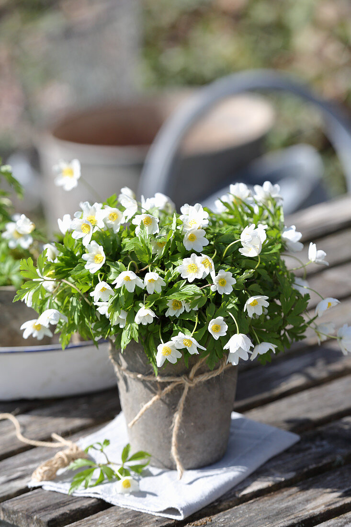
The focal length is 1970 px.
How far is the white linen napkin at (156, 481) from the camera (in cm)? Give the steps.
Edges: (29, 485), (297, 437)
Actual size ~ 24.4 cm
Size in pixels = sqrt((297 - 29)**2 + (485 - 437)**2) = 272 px
Depth = focal length * actual size / size in pixels = 1970 * 24.4 / 272 = 176.7 cm
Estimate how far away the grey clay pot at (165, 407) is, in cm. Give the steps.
Edges: (111, 343), (218, 460)
Actual size ~ 14.1 cm
Size in pixels = sqrt((218 - 111)**2 + (460 - 343)**2) = 159 px
Depth = focal length * actual size / size in pixels = 1970 * 14.1 / 159 = 174.7 cm
